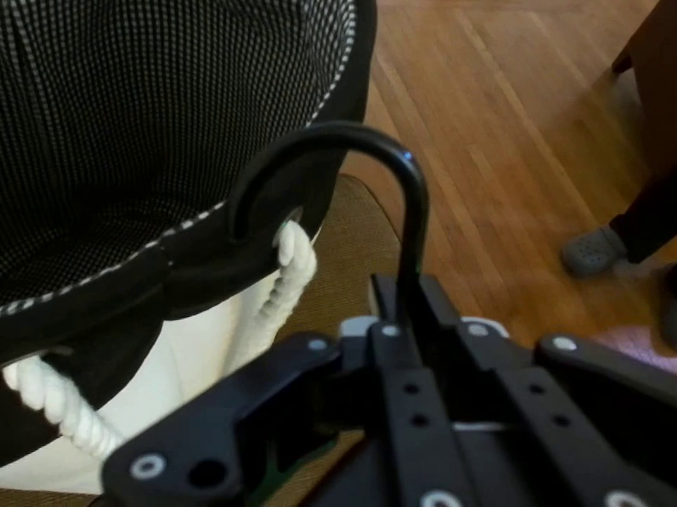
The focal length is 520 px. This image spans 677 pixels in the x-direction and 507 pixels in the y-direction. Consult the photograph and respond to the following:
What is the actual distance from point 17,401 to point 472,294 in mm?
1220

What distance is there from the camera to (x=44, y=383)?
0.192 metres

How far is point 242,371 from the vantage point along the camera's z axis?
0.359 feet

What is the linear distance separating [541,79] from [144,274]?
1.944m

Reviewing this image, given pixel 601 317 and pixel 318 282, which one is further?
pixel 601 317

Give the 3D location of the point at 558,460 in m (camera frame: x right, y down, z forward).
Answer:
(0.033, 0.031, 0.079)

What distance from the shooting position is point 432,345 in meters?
0.143

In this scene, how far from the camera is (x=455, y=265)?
4.440ft

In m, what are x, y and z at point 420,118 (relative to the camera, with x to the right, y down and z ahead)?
(0.248, -0.412, 1.596)

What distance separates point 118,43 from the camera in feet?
1.484

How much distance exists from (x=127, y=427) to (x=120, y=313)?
16.1 centimetres

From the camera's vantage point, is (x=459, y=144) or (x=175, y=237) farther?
(x=459, y=144)

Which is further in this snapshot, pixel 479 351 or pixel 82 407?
pixel 82 407

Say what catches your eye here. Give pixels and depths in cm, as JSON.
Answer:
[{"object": "wooden floor", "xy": [486, 106], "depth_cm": 170.5}]

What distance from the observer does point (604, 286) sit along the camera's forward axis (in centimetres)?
144.9

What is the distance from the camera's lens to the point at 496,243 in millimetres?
1424

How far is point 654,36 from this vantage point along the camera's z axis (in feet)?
5.793

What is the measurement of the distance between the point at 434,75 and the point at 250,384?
5.784 ft
